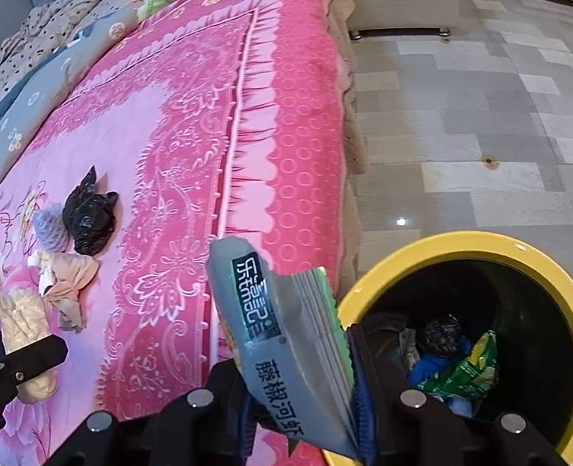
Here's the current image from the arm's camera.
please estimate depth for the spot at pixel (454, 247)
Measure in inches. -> 11 inches, roughly.
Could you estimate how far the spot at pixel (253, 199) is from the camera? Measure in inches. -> About 12 inches.
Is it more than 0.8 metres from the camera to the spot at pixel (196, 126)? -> No
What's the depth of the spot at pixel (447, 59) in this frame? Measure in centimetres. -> It's roughly 99 centimetres from the lens.
